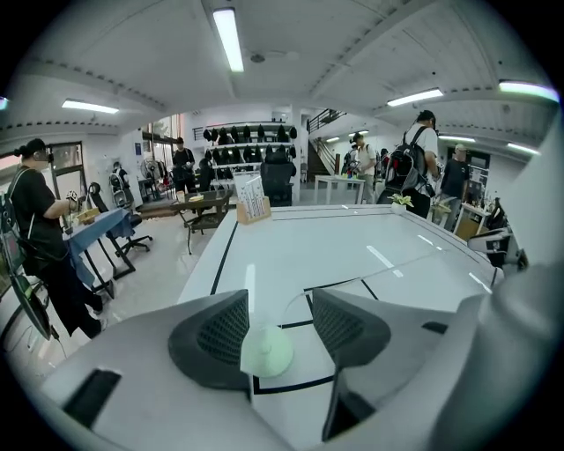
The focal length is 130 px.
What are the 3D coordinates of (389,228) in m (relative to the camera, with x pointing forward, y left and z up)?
(0.332, -0.325, -0.009)

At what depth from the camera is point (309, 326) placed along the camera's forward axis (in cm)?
12.4

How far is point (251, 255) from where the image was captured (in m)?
0.25

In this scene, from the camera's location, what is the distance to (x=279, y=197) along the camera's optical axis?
7.051 feet

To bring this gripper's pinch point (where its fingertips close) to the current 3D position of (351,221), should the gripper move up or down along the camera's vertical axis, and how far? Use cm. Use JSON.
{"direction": "up", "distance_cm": 6.6}

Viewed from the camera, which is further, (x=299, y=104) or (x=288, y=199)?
(x=299, y=104)

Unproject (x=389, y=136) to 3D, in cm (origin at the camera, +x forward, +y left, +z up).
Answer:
(343.0, -384.8, 316.2)

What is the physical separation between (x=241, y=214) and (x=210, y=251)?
0.470 ft

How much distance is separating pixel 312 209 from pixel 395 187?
1.17 meters

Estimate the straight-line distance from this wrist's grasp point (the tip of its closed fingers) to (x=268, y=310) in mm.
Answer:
65

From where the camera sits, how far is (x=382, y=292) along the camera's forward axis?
0.15 meters

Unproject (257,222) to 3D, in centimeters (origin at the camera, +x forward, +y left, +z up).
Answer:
(38.1, 6.6, 1.0)

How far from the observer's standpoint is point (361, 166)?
7.163ft

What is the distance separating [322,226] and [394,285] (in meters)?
0.22

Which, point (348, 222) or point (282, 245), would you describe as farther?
point (348, 222)

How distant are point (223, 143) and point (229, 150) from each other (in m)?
0.21

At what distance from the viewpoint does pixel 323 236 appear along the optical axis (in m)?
0.31

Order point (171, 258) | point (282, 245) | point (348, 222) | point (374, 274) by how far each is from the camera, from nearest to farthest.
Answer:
1. point (374, 274)
2. point (282, 245)
3. point (348, 222)
4. point (171, 258)

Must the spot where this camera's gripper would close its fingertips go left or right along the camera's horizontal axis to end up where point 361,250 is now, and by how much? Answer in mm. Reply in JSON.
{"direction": "right", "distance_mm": 160}

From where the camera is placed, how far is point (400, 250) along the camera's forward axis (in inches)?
9.33

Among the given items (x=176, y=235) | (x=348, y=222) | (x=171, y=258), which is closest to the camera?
(x=348, y=222)

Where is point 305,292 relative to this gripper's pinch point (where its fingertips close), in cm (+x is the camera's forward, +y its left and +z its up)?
(6.0, -2.6, -3.7)

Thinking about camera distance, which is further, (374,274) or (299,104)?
(299,104)

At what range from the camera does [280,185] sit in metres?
1.97

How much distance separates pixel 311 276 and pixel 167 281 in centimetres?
165.5

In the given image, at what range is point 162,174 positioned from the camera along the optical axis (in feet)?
14.84

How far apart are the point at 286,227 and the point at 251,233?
0.305 feet
